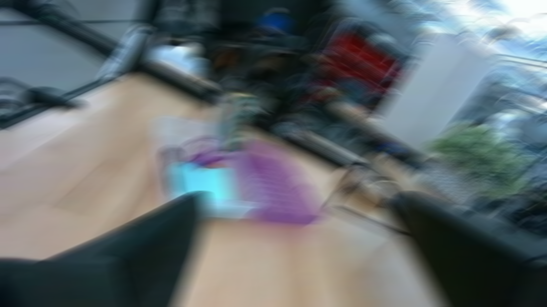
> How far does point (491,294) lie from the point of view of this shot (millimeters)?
67 mm
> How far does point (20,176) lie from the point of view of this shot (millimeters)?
284 mm
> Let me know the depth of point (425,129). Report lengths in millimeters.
588 mm
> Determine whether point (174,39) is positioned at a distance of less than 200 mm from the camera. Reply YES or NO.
NO
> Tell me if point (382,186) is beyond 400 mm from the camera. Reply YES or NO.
YES
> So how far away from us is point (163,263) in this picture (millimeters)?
75 mm
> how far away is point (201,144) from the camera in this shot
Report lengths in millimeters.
498 mm
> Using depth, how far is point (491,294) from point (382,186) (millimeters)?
735 mm
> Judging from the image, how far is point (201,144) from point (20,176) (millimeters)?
254 mm
